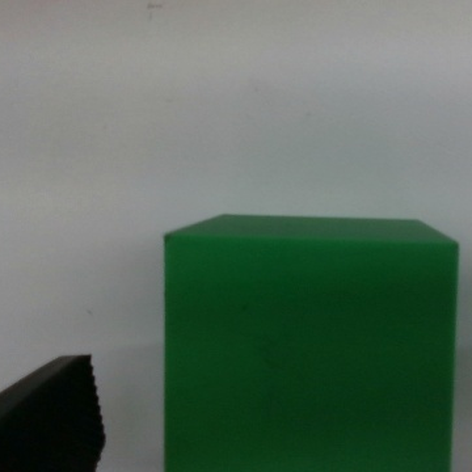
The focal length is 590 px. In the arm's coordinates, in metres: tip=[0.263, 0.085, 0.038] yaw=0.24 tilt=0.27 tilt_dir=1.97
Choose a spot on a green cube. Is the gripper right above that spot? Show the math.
Green cube: at (310, 342)
Where the gripper would land: (357, 392)
Error right in the picture ≈ -0.010 m
Error up in the picture ≈ 0.012 m
Picture right, in the arm's axes = (cos(yaw), sin(yaw)) = (cos(0.24), sin(0.24)) = (0.971, 0.238)
Picture up, in the arm's axes = (-sin(yaw), cos(yaw)) = (-0.238, 0.971)
Move = error right * picture right + error up * picture up = -0.010 * (0.971, 0.238) + 0.012 * (-0.238, 0.971) = (-0.013, 0.009) m
Goal = tip + move = (0.263, 0.085) + (-0.013, 0.009) = (0.250, 0.094) m
Distance to move = sqrt((-0.013)^2 + 0.009^2) = 0.016 m
Lined up (within 0.02 m)? 0.016 < 0.02, so yes
